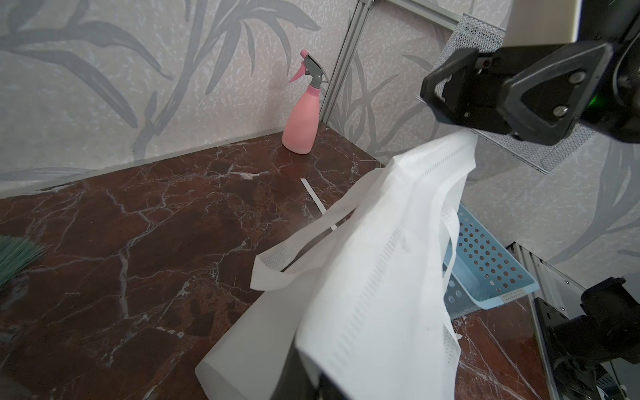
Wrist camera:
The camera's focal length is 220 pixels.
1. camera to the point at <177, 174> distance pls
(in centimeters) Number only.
38.8
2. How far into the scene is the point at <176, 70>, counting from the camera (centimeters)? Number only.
38.0
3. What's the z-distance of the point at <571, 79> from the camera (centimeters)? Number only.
16.2
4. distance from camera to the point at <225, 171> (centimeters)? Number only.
43.7
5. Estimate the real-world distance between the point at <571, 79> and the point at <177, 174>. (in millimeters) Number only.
486
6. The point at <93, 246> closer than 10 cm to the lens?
No
